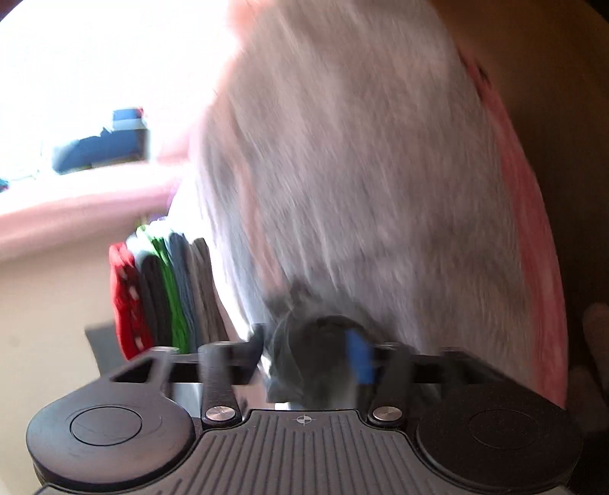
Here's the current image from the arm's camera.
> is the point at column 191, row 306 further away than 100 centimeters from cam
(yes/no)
No.
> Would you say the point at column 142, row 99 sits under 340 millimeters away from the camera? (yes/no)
No.
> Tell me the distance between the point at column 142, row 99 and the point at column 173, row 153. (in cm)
About 62.7 centimeters.
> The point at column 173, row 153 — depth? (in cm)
The point at column 173, row 153 sits about 136.4 centimeters away.
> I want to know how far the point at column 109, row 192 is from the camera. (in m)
That's 1.221 meters.
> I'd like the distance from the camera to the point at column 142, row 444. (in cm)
The camera is 4.2 centimeters from the point at column 142, row 444.
